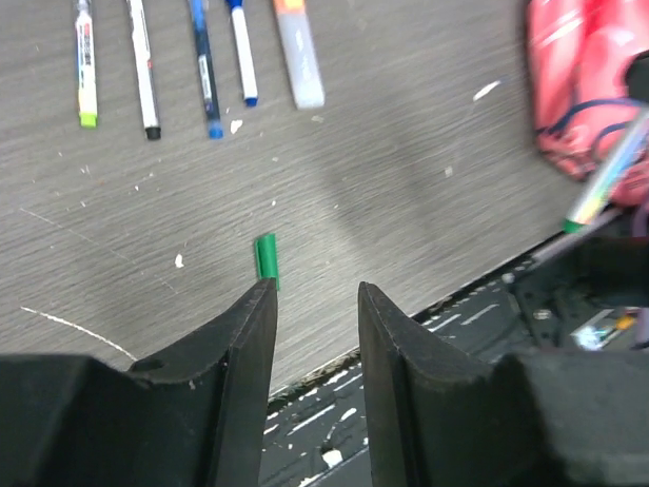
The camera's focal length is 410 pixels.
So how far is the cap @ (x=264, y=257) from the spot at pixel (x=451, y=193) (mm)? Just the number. 176
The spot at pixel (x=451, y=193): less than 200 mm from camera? no
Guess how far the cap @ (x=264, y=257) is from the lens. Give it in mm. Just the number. 297
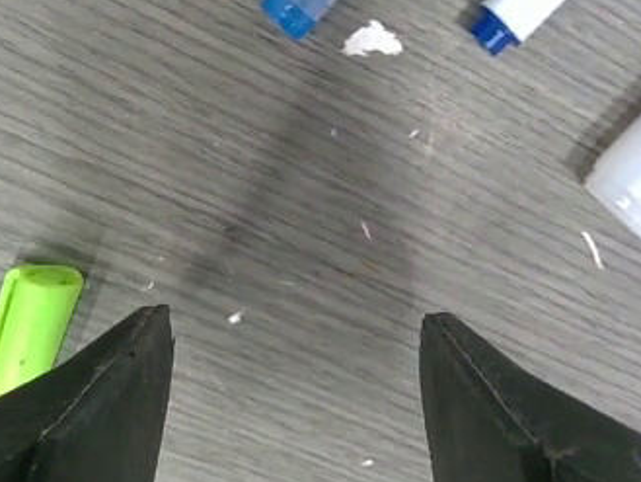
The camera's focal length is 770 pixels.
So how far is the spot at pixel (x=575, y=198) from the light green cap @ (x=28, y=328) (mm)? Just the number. 113
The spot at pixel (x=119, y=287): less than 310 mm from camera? yes
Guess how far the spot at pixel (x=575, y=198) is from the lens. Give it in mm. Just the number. 157
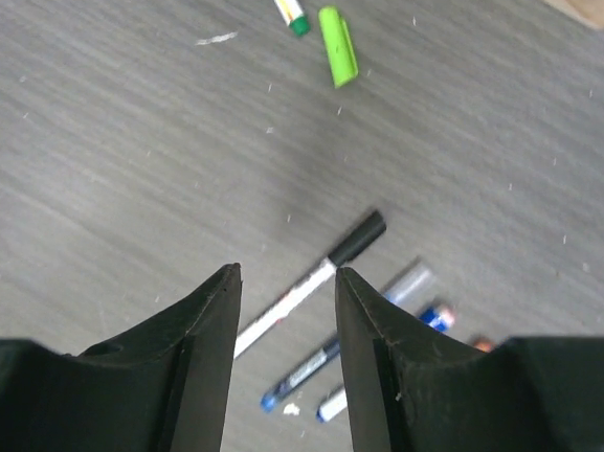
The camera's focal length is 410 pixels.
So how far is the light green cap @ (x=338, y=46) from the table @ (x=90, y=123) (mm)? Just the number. 159
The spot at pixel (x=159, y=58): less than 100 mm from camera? no
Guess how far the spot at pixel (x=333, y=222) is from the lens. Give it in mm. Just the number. 252
